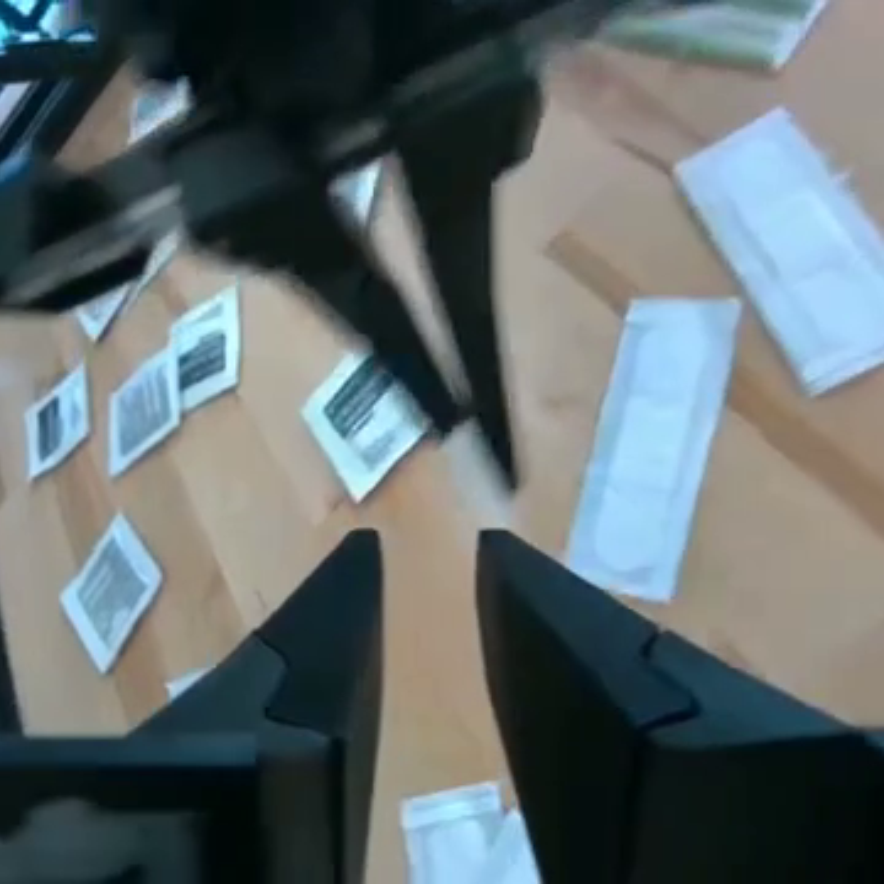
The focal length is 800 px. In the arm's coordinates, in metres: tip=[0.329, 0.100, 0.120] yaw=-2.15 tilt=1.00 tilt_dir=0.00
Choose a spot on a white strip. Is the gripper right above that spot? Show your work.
White strip: pixel (676, 345)
Where the gripper would land: (744, 672)
Error right in the picture ≈ -0.002 m
Error up in the picture ≈ 0.095 m
Picture right, in the arm's axes = (cos(yaw), sin(yaw)) = (cos(-2.15), sin(-2.15)) = (-0.547, -0.837)
Picture up, in the arm's axes = (-sin(yaw), cos(yaw)) = (0.837, -0.547)
Move = error right × picture right + error up × picture up = -0.002 × (-0.547, -0.837) + 0.095 × (0.837, -0.547) = (0.081, -0.050) m
Target = tip + move = (0.329, 0.100) + (0.081, -0.050) = (0.410, 0.050) m
Length of the move = √(0.081² + (-0.050)²) = 0.095 m
Lined up (within 0.02 m)? 0.095 ≥ 0.02, so no
